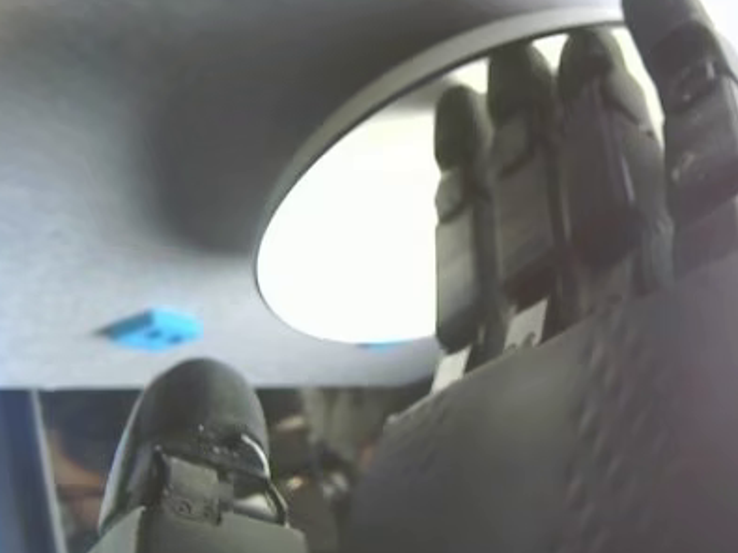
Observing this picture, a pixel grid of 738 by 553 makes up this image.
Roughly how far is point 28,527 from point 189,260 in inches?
17.09

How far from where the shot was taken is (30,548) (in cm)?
58.8

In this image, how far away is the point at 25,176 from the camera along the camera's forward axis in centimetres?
19.3

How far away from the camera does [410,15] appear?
16.7cm

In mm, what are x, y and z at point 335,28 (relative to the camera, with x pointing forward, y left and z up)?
(165, 9, 66)

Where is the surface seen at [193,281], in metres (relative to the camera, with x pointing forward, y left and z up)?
(0.304, 0.079, -0.002)

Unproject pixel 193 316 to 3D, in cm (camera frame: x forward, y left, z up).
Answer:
(35.4, 9.2, -2.1)

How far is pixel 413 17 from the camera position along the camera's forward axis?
6.63 inches

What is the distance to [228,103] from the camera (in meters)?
0.185

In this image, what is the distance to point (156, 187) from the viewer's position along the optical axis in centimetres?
21.8

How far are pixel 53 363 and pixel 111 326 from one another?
50 millimetres

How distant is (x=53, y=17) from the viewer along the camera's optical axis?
5.52 inches

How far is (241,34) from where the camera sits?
0.520 ft

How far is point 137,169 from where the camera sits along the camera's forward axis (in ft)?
0.672

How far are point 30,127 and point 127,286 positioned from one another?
4.92 inches

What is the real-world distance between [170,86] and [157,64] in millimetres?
10
